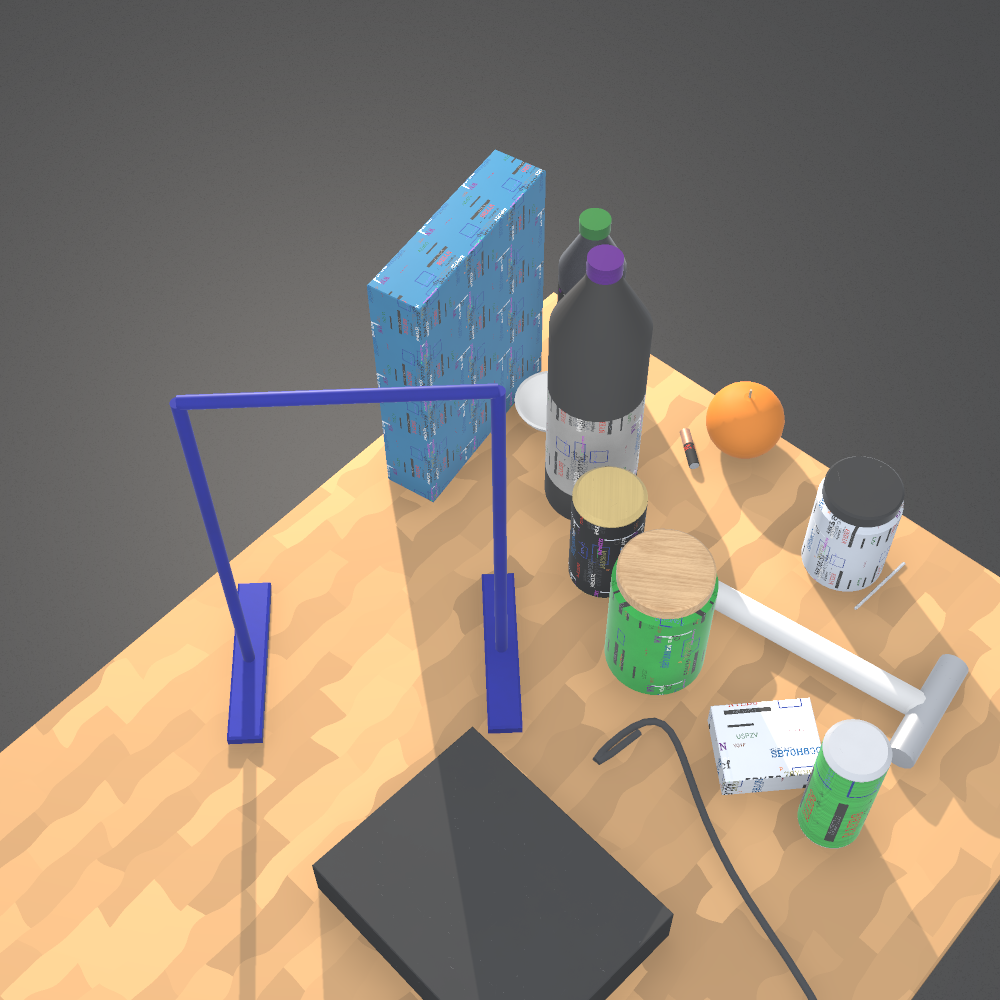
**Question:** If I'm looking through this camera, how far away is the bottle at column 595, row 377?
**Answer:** Looks like 1.27 m.

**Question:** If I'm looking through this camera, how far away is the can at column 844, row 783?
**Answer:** Looks like 1.15 m.

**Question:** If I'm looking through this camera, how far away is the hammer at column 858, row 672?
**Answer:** Looks like 1.31 m.

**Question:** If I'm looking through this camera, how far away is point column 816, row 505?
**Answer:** Looks like 1.34 m.

